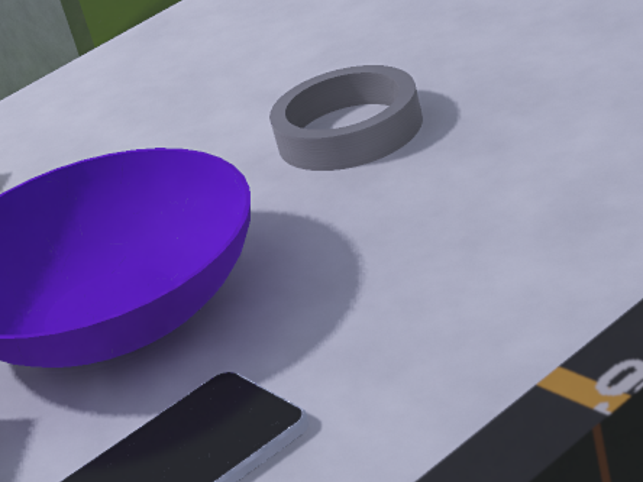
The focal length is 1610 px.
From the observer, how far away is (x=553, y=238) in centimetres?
89.1

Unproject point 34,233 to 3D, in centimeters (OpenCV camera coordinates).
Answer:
(-17.6, -0.4, 98.2)

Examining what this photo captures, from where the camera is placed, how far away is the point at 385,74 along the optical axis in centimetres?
106.2

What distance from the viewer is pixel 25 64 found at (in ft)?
9.14

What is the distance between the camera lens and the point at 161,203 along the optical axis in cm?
98.1

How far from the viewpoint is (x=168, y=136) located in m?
1.12

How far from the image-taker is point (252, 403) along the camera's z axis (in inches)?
31.93

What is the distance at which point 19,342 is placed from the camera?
32.76 inches

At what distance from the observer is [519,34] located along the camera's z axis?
1.12 m

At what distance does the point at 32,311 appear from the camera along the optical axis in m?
0.95
